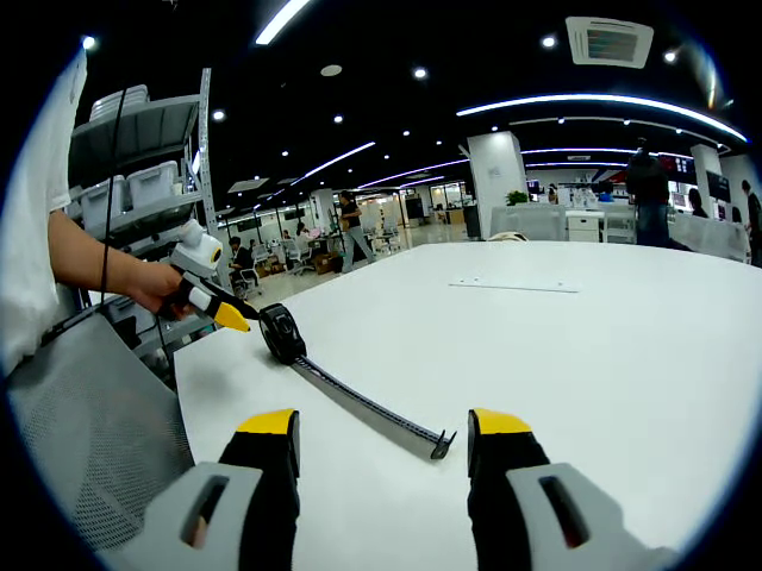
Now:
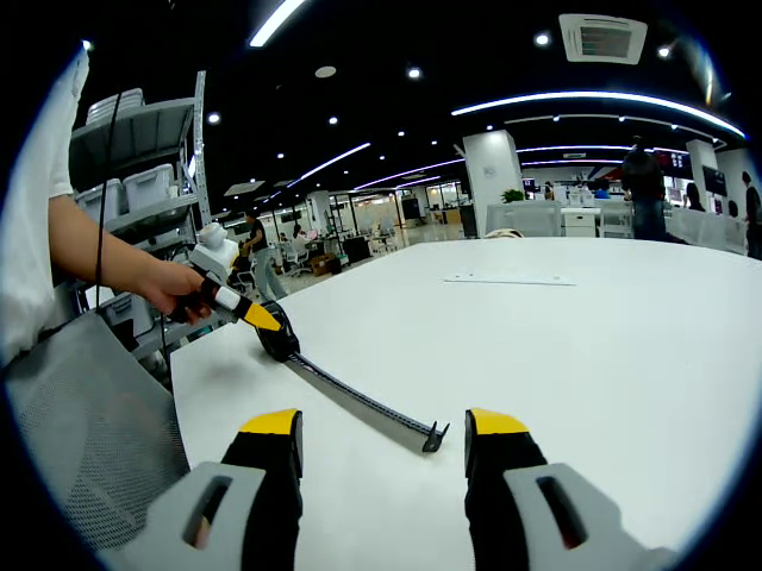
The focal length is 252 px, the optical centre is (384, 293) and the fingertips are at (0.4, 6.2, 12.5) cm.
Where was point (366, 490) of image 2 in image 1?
[373, 494]
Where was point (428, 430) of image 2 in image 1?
[436, 438]
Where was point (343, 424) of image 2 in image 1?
[348, 427]
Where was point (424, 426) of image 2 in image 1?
[432, 433]
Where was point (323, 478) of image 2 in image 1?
[326, 481]
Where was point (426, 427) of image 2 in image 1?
[435, 435]
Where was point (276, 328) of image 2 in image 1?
[282, 331]
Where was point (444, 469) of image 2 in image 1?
[450, 474]
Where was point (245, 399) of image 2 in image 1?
[250, 400]
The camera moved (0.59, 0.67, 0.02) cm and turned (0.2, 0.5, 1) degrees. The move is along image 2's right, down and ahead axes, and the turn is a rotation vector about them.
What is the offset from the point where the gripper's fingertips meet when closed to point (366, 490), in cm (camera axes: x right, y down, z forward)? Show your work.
Match in image 1: (373, 494)
Lens distortion: too large to triangulate
Depth by eye ≈ 13.9 cm
Right of the camera ≈ -1.3 cm
Down from the camera ≈ 14.1 cm
From the fingertips = (right, down, depth) − fingertips = (-1.3, 14.1, 13.9) − (0.4, 6.2, 12.5) = (-1.7, 7.9, 1.4) cm
Between the fingers? no
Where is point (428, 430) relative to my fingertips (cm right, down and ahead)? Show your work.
Match in image 1: (436, 438)
Lens distortion: too large to triangulate
Depth by eye ≈ 17.3 cm
Right of the camera ≈ 3.4 cm
Down from the camera ≈ 10.6 cm
From the fingertips = (right, down, depth) − fingertips = (3.4, 10.6, 17.3) − (0.4, 6.2, 12.5) = (3.0, 4.4, 4.8) cm
Between the fingers? no
